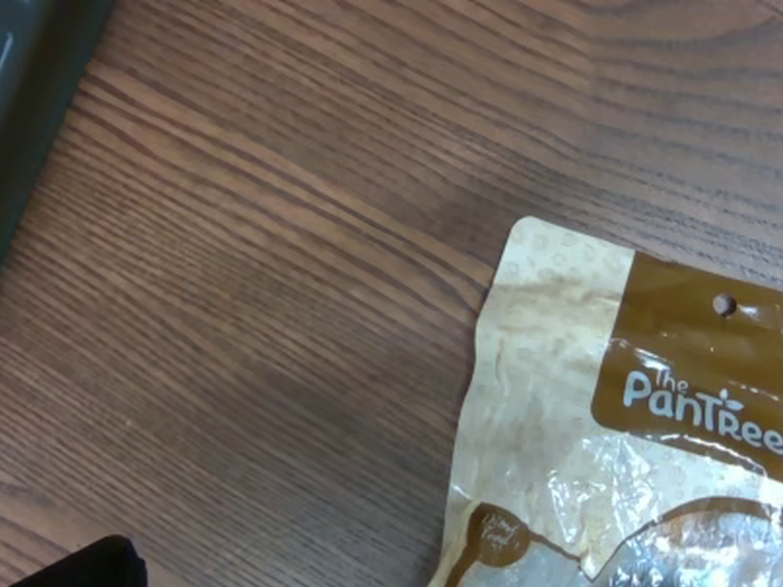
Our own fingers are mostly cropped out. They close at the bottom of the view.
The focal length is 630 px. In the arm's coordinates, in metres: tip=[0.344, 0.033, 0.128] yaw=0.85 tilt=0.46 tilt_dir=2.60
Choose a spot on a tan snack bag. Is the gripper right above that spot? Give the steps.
Tan snack bag: at (704, 418)
Going straight down, the gripper lands at: (492, 450)
Error right in the picture: about 0.067 m
Error up in the picture: about 0.013 m
Picture right, in the arm's axes = (cos(yaw), sin(yaw)) = (cos(0.85), sin(0.85)) = (0.660, 0.751)
Picture up, in the arm's axes = (-sin(yaw), cos(yaw)) = (-0.751, 0.660)
Move = error right * picture right + error up * picture up = 0.067 * (0.660, 0.751) + 0.013 * (-0.751, 0.660) = (0.034, 0.059) m
Target = tip + move = (0.344, 0.033) + (0.034, 0.059) = (0.378, 0.092) m
Distance to move = sqrt(0.034^2 + 0.059^2) = 0.068 m
Lined up (within 0.02 m)? 0.068 >= 0.02, so no
